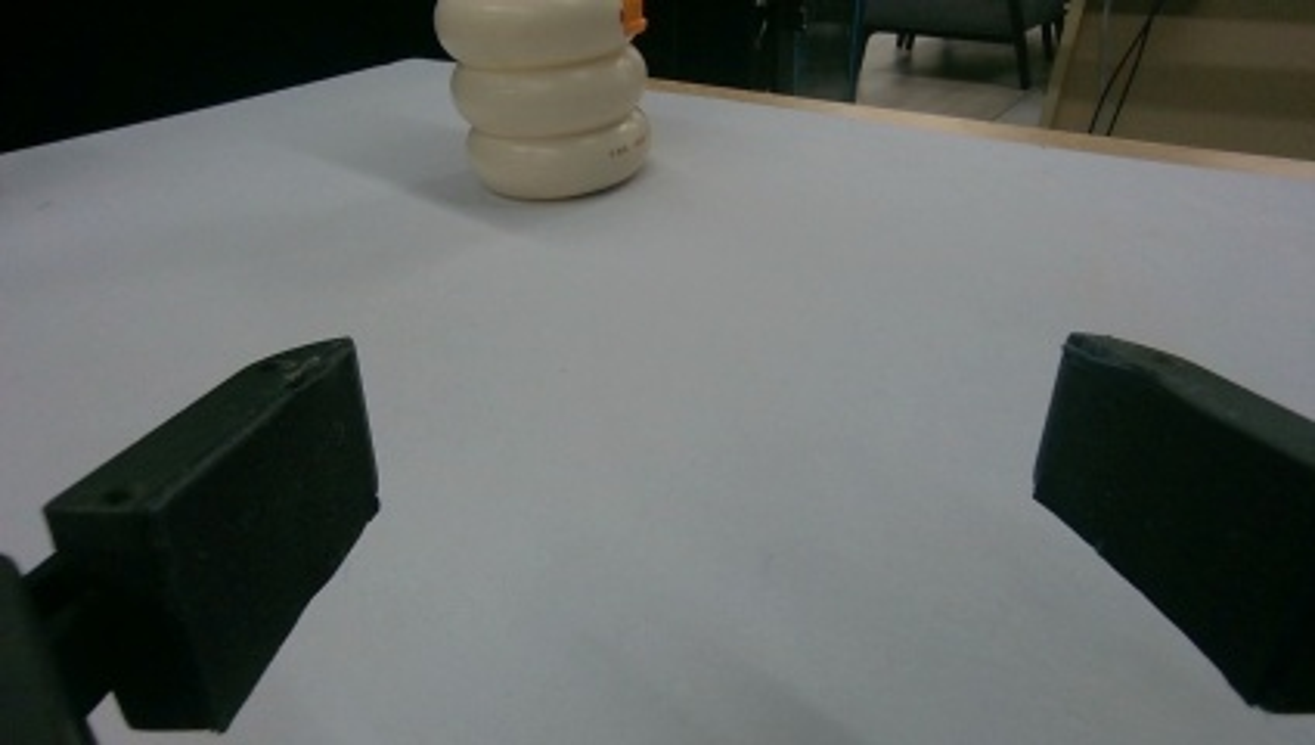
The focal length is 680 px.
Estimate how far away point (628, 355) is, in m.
0.237
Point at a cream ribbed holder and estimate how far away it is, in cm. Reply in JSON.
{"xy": [550, 76], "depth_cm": 32.0}
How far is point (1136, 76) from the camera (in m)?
1.239
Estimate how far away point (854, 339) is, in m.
0.235
